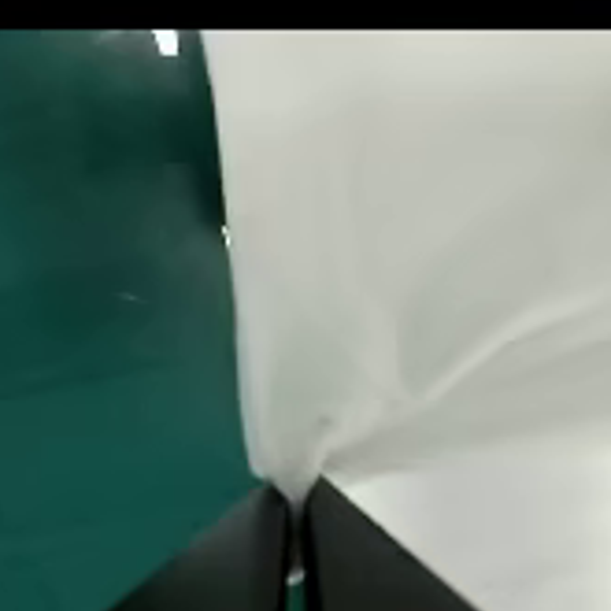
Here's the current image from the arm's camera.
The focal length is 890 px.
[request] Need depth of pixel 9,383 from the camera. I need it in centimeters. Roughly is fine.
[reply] Maybe 19 cm.
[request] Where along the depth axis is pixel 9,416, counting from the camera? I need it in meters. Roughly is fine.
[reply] Somewhere near 0.20 m.
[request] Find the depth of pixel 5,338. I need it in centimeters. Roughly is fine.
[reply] Depth: 19 cm.
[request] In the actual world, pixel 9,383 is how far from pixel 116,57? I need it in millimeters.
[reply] Roughly 75 mm.
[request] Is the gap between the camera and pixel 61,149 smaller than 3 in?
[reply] No.
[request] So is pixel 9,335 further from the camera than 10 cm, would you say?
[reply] Yes.
